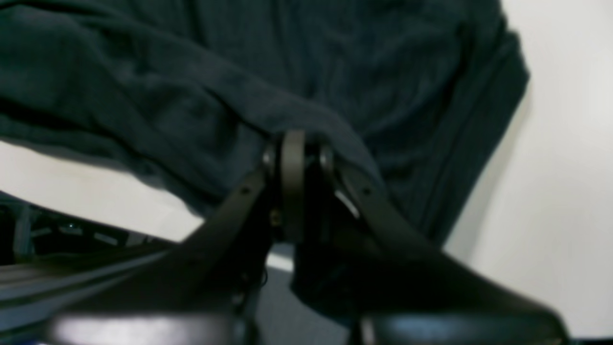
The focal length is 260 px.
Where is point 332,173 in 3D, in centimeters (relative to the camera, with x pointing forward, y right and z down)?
(9.3, 0.9, 0.0)

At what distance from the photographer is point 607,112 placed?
0.440 ft

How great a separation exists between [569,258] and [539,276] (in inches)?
0.68

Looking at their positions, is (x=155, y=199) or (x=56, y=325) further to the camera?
(x=155, y=199)

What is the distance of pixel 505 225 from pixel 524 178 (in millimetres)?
27

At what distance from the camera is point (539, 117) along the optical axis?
13.6 cm

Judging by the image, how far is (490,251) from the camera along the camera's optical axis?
0.131 meters

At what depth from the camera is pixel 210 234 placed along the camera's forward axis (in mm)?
65

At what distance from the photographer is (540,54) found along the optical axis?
0.464ft

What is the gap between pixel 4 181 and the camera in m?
0.161

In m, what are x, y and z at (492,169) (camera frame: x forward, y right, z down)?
(0.136, 0.096, -0.002)

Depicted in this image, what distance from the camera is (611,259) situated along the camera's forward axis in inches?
4.93

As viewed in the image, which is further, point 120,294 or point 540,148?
point 540,148

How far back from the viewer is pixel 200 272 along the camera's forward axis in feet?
0.173

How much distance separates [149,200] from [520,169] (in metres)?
0.204

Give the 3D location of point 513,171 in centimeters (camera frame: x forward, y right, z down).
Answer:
(13.6, 10.7, -0.1)

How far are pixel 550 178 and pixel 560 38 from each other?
0.260ft

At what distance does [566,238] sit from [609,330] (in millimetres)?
44

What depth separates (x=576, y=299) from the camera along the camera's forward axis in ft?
0.407

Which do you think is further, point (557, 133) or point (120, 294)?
point (557, 133)

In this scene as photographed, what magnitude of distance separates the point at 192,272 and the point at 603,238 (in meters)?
0.186
